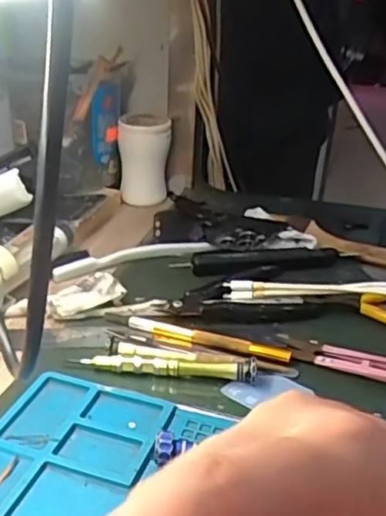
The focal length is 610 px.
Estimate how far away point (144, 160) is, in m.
0.607
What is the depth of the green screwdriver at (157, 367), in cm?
38.4
